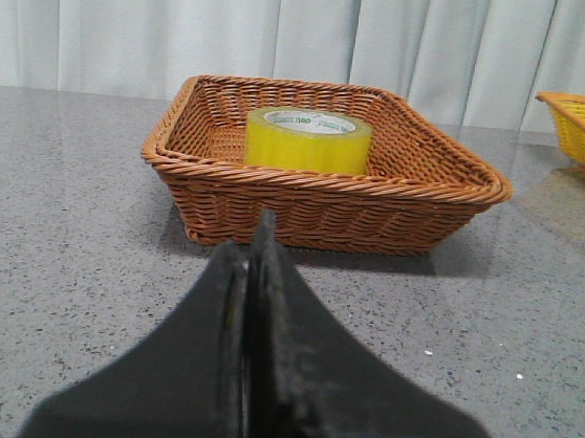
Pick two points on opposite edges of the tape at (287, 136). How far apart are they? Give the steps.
Real size ≈ 10.5 cm
Edge pixels: (245, 133), (369, 146)
Size in pixels = sqrt((369 - 245)^2 + (146 - 133)^2) = 125 px
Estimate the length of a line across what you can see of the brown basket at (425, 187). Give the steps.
Real size ≈ 23.7 cm
Edge pixels: (144, 156), (501, 175)
Size in pixels = sqrt((501 - 144)^2 + (175 - 156)^2) = 358 px
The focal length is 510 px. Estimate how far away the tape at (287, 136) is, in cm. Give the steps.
Depth = focal length * real size / size in pixels = 510 * 10.5 / 125 = 42.8 cm
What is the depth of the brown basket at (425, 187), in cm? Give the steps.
Depth = focal length * real size / size in pixels = 510 * 23.7 / 358 = 33.8 cm
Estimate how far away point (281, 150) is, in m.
0.414
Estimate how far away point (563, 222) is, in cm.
45.9
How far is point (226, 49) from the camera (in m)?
0.763
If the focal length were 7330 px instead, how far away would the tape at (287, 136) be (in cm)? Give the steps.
Depth = focal length * real size / size in pixels = 7330 * 10.5 / 125 = 615.7 cm
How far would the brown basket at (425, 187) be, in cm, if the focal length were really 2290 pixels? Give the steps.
Depth = focal length * real size / size in pixels = 2290 * 23.7 / 358 = 151.6 cm
